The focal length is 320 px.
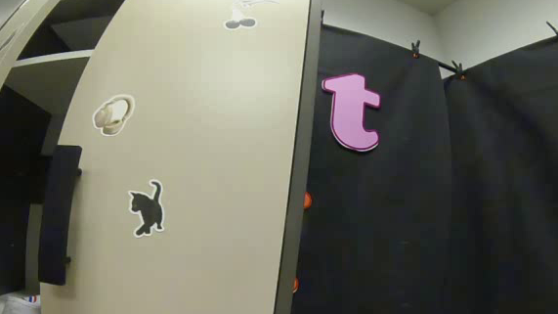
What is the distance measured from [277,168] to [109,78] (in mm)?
231

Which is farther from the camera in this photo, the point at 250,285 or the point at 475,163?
the point at 475,163

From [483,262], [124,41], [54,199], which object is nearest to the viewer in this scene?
[54,199]

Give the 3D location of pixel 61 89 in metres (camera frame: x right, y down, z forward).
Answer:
(-0.559, -0.250, 0.676)

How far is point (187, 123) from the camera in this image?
0.326m

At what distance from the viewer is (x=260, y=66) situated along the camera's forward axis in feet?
1.224

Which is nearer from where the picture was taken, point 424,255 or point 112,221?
point 112,221

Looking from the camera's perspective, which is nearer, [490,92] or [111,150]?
[111,150]

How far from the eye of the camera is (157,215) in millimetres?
289

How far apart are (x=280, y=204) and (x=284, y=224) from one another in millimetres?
24

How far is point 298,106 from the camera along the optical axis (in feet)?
1.222

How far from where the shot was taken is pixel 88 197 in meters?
0.276

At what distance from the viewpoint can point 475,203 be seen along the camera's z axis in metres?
0.829

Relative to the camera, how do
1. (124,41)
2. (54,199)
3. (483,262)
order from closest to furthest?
(54,199)
(124,41)
(483,262)

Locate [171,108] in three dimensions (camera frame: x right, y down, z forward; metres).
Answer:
(-0.114, -0.065, 0.327)

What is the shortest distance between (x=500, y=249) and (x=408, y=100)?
0.622 metres

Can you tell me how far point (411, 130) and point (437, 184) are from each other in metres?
0.217

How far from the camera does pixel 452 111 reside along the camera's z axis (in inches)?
41.33

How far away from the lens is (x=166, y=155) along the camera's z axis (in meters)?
0.309

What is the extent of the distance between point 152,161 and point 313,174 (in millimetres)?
597

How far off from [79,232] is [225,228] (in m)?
0.154

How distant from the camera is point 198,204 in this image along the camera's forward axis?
0.303 m

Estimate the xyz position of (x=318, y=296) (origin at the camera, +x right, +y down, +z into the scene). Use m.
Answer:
(0.112, 0.425, 0.768)
